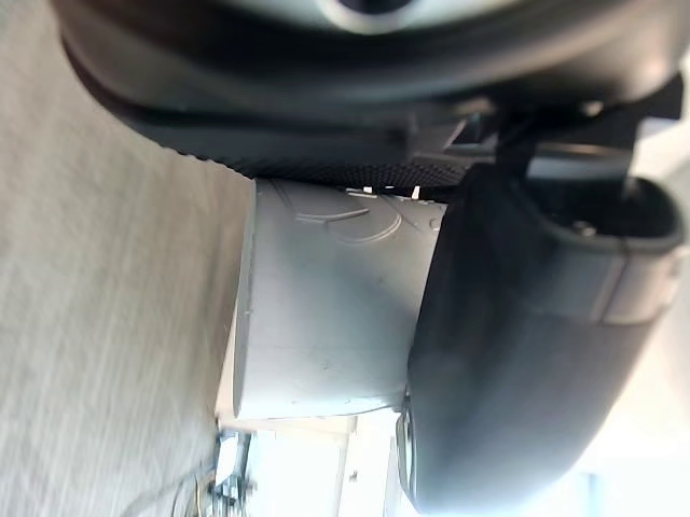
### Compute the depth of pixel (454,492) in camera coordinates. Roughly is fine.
6 centimetres

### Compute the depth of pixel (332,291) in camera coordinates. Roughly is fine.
8 centimetres

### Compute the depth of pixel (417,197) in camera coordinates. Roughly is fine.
9 centimetres

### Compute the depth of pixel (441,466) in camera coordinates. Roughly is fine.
6 centimetres

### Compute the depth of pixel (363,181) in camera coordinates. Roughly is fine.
8 centimetres

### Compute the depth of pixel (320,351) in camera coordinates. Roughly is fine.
8 centimetres

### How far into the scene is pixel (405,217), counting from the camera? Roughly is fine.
9 centimetres

